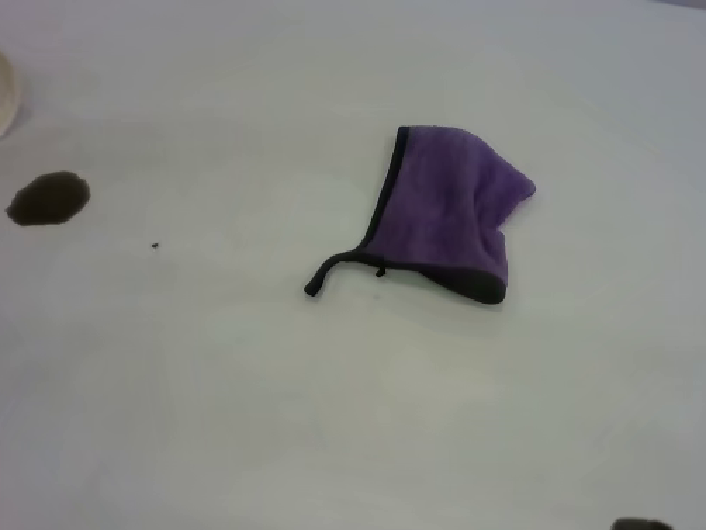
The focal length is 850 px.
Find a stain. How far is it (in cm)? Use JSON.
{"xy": [47, 198], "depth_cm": 58.1}
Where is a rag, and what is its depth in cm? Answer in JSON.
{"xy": [446, 211], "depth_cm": 57.1}
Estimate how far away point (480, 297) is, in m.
0.551
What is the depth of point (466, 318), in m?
0.551
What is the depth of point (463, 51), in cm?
66.9
